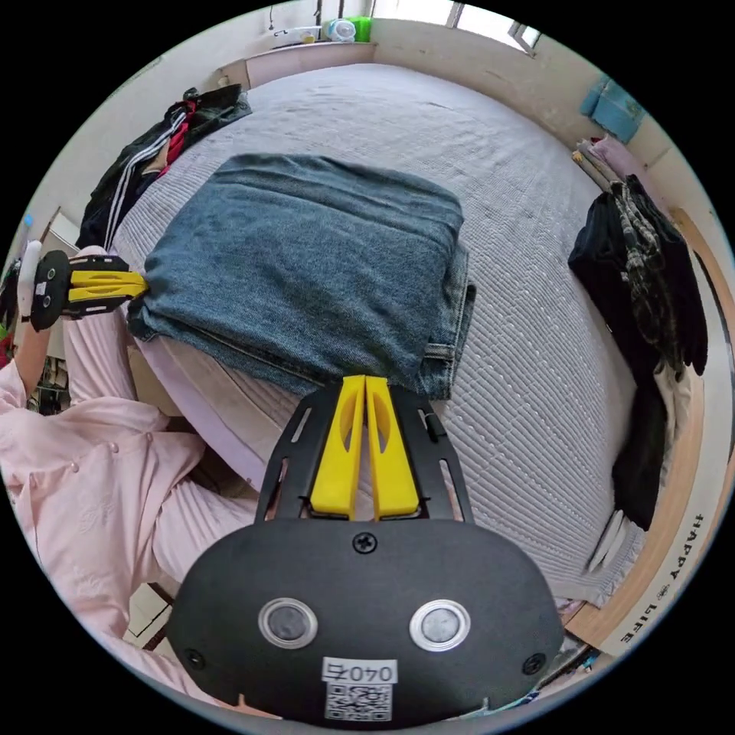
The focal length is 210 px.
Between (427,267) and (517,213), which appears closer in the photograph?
(427,267)

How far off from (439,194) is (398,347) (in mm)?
196

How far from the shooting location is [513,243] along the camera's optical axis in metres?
0.251

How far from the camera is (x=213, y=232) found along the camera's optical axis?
177 millimetres

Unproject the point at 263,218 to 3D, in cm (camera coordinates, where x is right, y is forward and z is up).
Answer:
(-11.5, 18.0, 17.2)

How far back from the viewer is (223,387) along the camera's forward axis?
20.2cm

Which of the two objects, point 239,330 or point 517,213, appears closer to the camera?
point 239,330

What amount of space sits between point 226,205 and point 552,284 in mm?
486

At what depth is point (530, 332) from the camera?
0.760ft

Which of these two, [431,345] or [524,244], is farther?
[524,244]

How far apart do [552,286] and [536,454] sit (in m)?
0.258

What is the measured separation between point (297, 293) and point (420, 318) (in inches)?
4.23

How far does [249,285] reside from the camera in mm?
172

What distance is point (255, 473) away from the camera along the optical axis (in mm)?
201

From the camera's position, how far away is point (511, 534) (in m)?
0.195

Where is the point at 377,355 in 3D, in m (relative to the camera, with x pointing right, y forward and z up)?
(0.007, 0.170, 0.017)

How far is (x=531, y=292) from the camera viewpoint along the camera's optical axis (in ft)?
0.789

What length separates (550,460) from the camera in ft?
0.696

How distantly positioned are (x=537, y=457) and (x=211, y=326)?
1.294 ft

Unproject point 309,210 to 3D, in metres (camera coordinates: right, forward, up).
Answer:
(-0.063, 0.183, 0.177)
